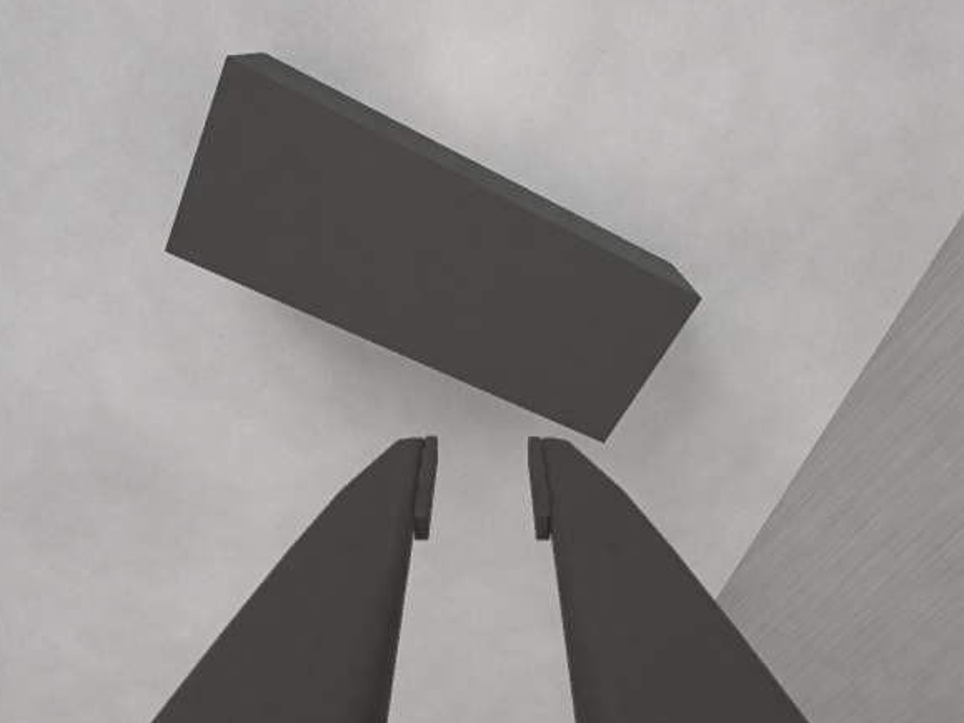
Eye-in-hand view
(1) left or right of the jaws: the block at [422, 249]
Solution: Looks like left.
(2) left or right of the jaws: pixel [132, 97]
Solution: Looks like left.
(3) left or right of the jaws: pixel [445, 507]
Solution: Looks like left.
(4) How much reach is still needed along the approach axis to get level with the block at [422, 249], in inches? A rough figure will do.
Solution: 2 inches or so.
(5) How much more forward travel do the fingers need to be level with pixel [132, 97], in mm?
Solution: 83 millimeters along the approach axis.
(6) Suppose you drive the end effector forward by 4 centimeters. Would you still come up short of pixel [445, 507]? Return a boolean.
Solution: True
